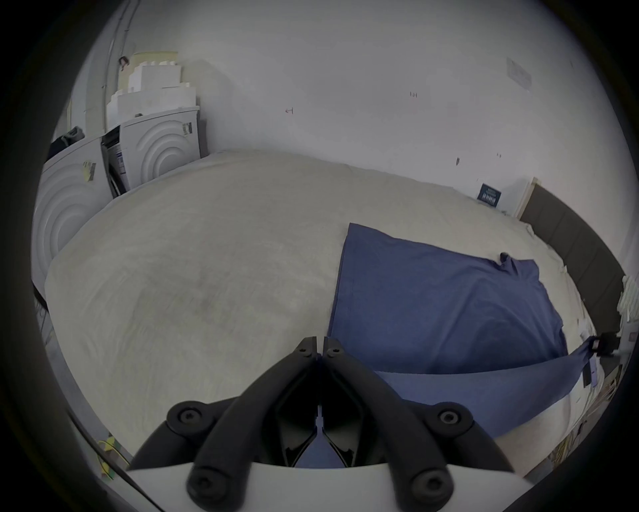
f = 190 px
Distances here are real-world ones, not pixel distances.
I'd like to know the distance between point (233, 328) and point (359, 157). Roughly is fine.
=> around 1.02 m
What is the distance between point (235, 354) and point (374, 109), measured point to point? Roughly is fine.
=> around 1.10 m
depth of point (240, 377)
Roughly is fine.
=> around 0.16 m
